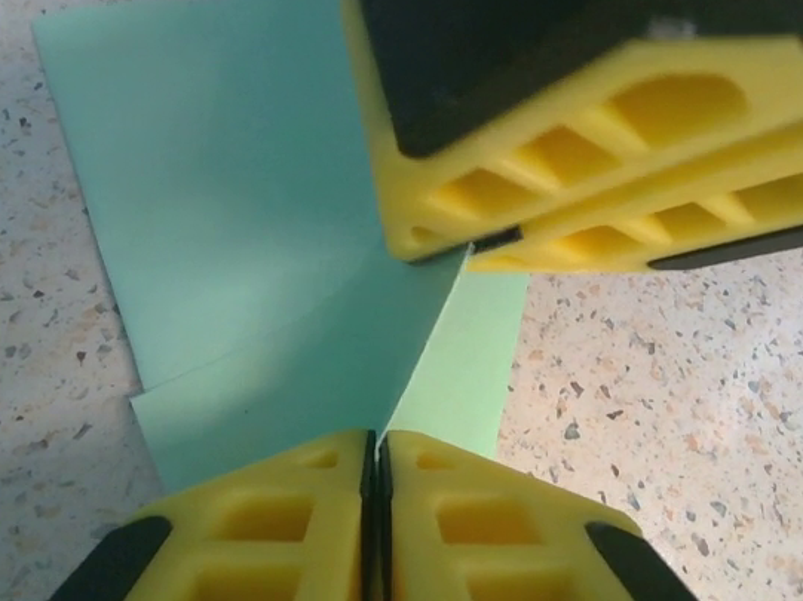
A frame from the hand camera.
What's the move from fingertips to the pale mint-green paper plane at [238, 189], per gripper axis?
The pale mint-green paper plane at [238, 189] is 0.033 m left, 0.024 m up and 0.057 m forward.

